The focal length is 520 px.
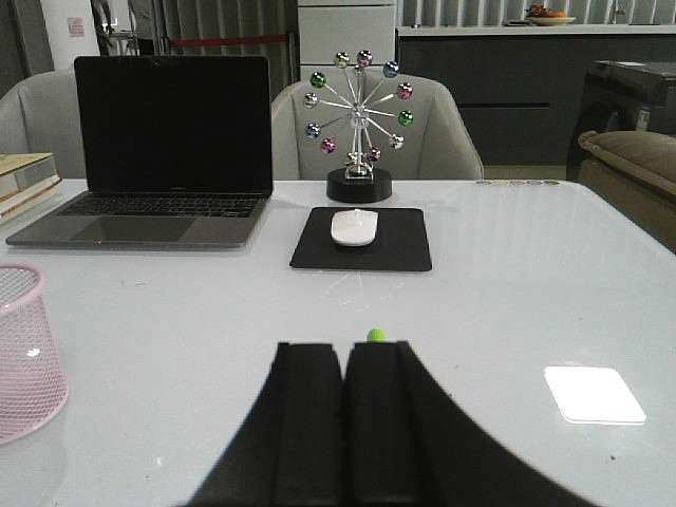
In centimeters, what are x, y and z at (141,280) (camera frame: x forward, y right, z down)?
(57.8, -21.4, 4.3)

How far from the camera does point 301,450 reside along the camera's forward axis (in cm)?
8.3

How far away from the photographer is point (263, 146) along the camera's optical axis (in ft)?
2.736

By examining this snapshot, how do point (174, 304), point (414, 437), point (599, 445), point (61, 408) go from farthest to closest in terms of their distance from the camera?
point (174, 304) → point (61, 408) → point (599, 445) → point (414, 437)

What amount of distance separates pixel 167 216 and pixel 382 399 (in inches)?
27.35

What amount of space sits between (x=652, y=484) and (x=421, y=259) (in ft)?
1.120

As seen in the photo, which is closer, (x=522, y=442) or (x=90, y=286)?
(x=522, y=442)

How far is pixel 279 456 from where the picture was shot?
8.1 centimetres

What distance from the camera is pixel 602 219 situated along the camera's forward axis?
0.745 m

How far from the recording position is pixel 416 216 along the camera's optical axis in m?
0.759

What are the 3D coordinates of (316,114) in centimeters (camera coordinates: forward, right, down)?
(110.0, -3.9, -26.8)

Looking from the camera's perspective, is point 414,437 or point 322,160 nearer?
point 414,437

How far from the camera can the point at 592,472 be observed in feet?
1.083

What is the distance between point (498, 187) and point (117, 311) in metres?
0.640

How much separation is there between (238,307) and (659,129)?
1.832 metres

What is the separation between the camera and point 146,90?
0.821m

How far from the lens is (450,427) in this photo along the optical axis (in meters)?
0.086

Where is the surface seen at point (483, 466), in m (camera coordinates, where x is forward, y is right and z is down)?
(0.077, 0.022, 0.033)

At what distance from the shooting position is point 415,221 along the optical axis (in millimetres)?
741

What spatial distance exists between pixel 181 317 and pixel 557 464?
13.57 inches

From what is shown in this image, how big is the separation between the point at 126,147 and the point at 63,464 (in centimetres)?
61.0

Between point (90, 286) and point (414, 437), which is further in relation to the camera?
point (90, 286)

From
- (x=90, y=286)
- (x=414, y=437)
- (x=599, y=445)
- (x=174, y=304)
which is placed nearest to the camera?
(x=414, y=437)
